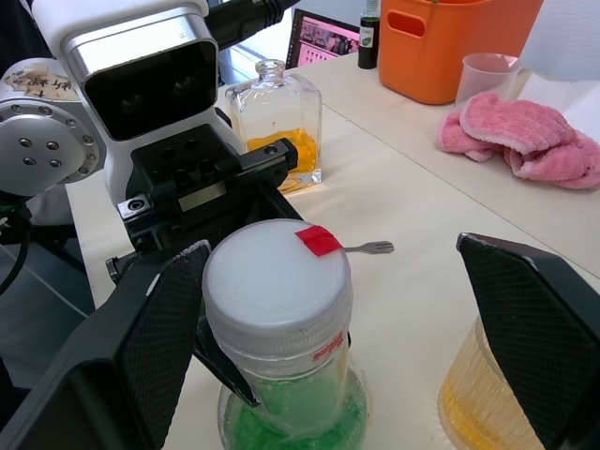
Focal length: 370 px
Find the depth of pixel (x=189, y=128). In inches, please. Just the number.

5.4

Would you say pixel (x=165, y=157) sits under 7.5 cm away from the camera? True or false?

false

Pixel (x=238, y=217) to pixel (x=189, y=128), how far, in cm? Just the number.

3.9

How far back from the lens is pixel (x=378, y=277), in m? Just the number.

0.327

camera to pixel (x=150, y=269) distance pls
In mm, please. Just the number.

79

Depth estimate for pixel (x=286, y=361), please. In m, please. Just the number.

0.077

